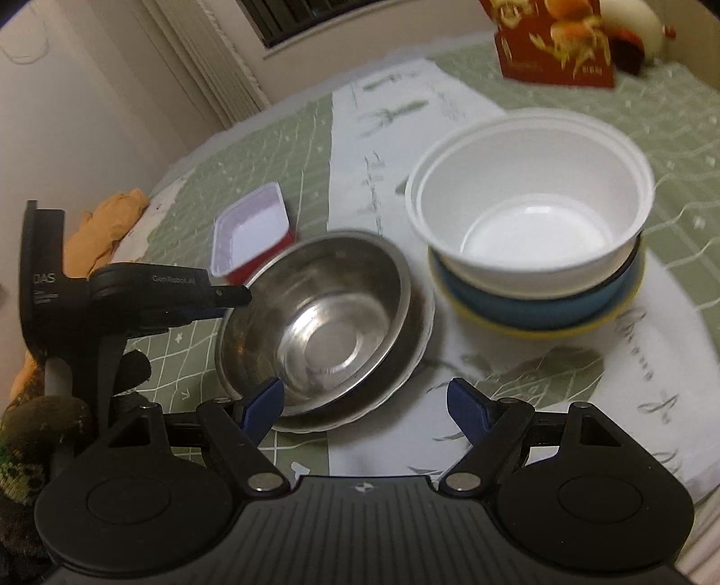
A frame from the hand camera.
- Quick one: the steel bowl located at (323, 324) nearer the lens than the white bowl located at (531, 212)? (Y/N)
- N
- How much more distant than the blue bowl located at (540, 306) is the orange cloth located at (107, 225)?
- Roughly 74.2 centimeters.
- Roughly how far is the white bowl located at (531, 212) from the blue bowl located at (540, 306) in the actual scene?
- About 10.0 centimeters, straight-line.
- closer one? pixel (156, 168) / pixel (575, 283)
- Pixel (575, 283) is closest.
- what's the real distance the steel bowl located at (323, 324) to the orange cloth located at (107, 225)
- About 109.4 centimeters, straight-line.
